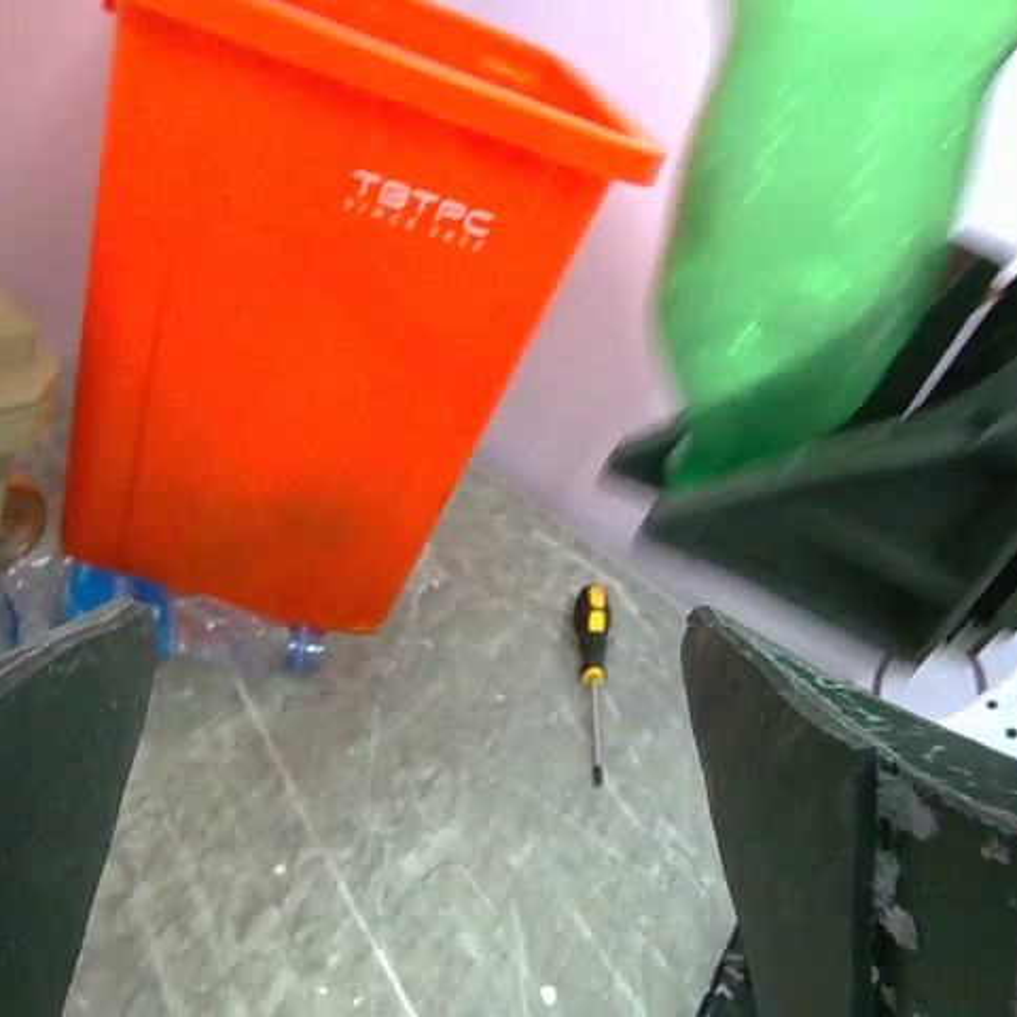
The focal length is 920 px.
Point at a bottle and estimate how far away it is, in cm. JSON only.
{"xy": [833, 136], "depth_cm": 17.7}
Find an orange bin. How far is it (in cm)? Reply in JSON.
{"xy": [365, 157], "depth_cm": 45.0}
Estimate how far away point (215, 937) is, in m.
0.453
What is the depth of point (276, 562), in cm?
60.7
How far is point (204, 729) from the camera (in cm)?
55.0
